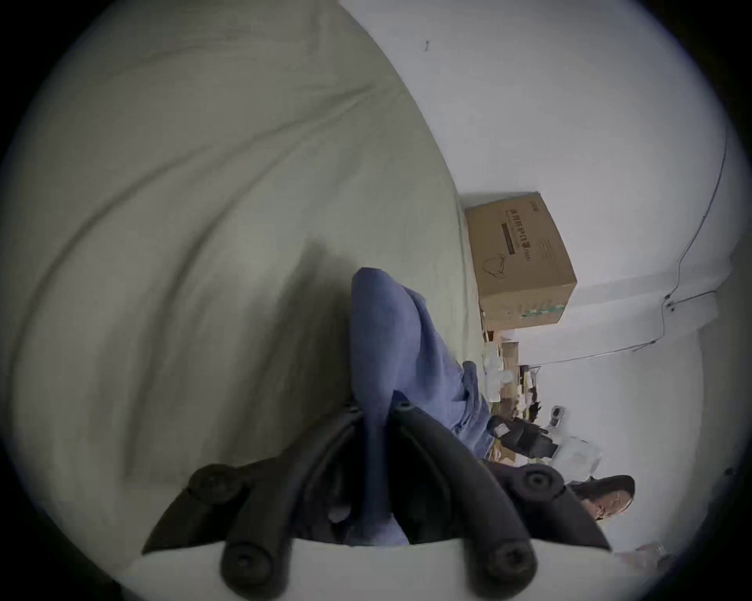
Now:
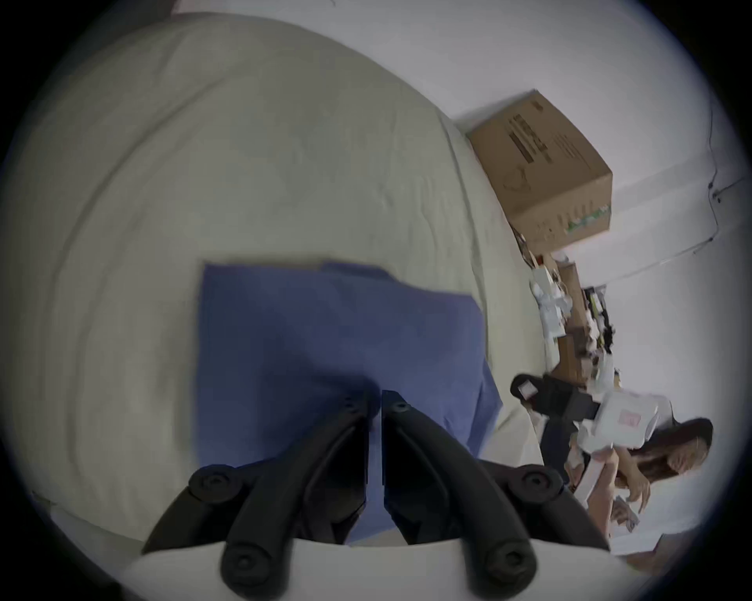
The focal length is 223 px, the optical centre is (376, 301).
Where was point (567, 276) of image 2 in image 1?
[509, 352]
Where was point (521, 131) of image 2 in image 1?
[512, 225]
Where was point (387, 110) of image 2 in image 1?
[435, 192]
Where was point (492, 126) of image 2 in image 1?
[490, 212]
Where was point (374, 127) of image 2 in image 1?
[431, 212]
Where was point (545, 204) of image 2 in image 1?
[512, 292]
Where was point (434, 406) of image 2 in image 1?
hidden
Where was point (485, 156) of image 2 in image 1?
[474, 237]
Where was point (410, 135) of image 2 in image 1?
[444, 220]
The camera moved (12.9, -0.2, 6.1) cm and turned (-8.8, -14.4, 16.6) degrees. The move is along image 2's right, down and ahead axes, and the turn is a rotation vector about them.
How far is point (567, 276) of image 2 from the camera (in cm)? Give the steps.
In image 1: (509, 352)
Lens distortion: too large to triangulate
Depth by eye ≈ 134.5 cm
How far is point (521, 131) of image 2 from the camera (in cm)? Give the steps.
In image 1: (512, 225)
Lens distortion: too large to triangulate
Depth by eye ≈ 65.5 cm
